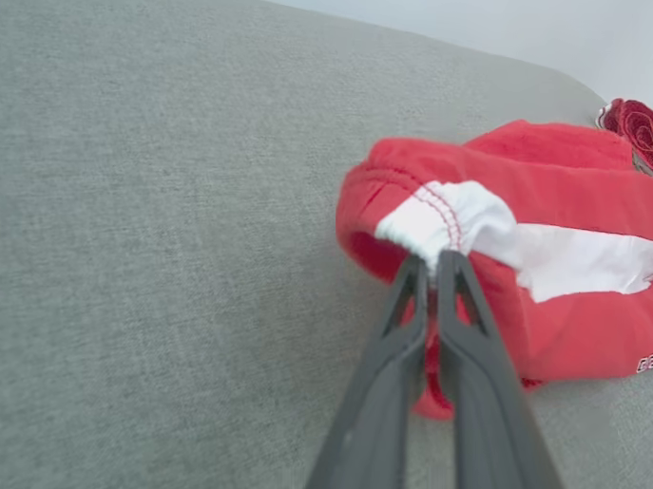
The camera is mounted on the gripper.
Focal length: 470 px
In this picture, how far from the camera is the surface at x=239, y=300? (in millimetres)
approximately 183 mm
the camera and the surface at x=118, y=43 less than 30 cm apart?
yes
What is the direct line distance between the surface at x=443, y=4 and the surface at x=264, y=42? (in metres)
approximately 0.474 m
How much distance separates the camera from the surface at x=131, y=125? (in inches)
approximately 8.5 in
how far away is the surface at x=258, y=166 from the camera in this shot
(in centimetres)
approximately 22.6 cm
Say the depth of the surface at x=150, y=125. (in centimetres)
approximately 22.0 cm
